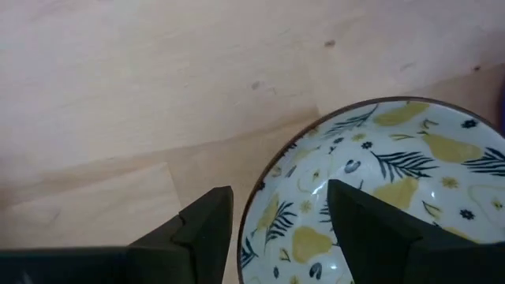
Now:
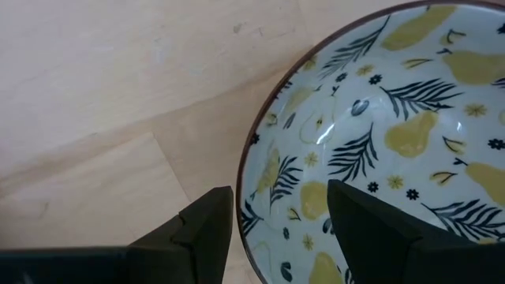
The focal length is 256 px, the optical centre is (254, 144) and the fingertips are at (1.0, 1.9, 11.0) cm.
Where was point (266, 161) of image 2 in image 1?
[266, 204]
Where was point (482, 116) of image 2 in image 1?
[454, 188]
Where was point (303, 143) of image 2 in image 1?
[300, 191]
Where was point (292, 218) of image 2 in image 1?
[283, 259]
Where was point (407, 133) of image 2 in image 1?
[392, 193]
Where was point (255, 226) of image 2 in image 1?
[251, 261]
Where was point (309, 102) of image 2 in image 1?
[309, 158]
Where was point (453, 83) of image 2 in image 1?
[431, 157]
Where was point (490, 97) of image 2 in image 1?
[461, 174]
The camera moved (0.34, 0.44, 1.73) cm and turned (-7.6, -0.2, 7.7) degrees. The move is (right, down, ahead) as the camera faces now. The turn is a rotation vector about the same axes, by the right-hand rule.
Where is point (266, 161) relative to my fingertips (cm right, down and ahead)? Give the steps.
Same point in image 1: (266, 204)
Lens distortion: small
With the camera's turn undone = (266, 204) rotated by (7.6, 0.2, -7.7) degrees = (272, 167)
Disparity in x = 272 - 266 = 6 px, too small to triangulate
Depth ≈ 10.4 cm
Right of the camera = (x - centre x) * depth / focal length = (266 - 254) * 10.4 / 256 = 0.5 cm
Down from the camera = (y - centre y) * depth / focal length = (161 - 144) * 10.4 / 256 = 0.7 cm
Offset = (right, down, depth) - fingertips = (0.5, 0.7, 10.4) - (1.0, 1.9, 11.0) = (-0.5, -1.2, -0.6) cm
Is that point where the fingertips would close? maybe
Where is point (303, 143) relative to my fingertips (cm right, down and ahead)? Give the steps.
Same point in image 1: (300, 191)
Lens distortion: small
With the camera's turn undone = (300, 191) rotated by (7.6, 0.2, -7.7) degrees = (304, 150)
Disparity in y = 150 - 143 = 7 px, too small to triangulate
Depth ≈ 12.8 cm
Right of the camera = (x - centre x) * depth / focal length = (303 - 254) * 12.8 / 256 = 2.5 cm
Down from the camera = (y - centre y) * depth / focal length = (143 - 144) * 12.8 / 256 = -0.1 cm
Offset = (right, down, depth) - fingertips = (2.5, -0.1, 12.8) - (1.0, 1.9, 11.0) = (1.5, -2.0, 1.8) cm
Is that point where the fingertips would close? no
